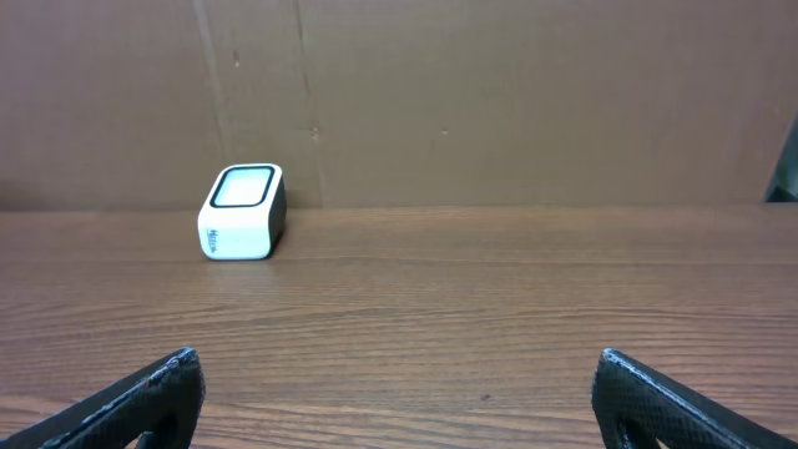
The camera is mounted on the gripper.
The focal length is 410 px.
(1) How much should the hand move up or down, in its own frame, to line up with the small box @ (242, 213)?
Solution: It's 0.125 metres down in the gripper's frame.
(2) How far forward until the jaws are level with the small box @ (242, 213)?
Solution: 0.384 metres along the approach axis.
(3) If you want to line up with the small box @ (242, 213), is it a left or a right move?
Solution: The small box @ (242, 213)? left.
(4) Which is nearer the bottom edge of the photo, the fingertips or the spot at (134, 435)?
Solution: The spot at (134, 435) is closer to the bottom edge than the fingertips.
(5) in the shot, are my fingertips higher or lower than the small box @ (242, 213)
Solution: In the shot, the fingertips appear lower than the small box @ (242, 213).
